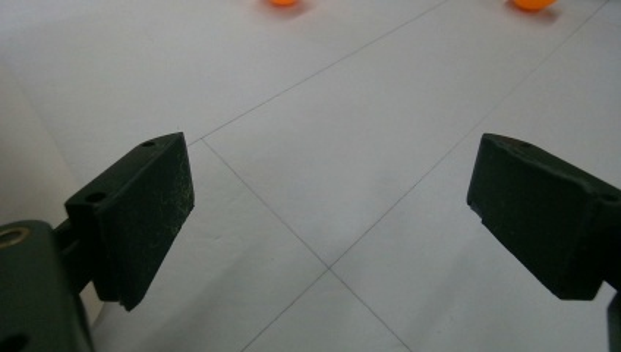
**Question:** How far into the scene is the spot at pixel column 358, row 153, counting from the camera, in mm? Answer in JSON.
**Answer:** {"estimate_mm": 157}

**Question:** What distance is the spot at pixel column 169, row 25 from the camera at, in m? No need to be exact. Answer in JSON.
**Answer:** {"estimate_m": 0.22}

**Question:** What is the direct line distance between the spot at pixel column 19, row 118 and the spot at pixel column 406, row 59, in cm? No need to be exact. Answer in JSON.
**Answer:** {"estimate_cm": 22}

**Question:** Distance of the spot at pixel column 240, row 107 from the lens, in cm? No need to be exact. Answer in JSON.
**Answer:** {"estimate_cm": 17}

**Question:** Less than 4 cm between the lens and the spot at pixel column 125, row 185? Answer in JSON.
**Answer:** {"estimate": false}

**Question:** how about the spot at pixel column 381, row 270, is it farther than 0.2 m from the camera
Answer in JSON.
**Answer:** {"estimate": false}

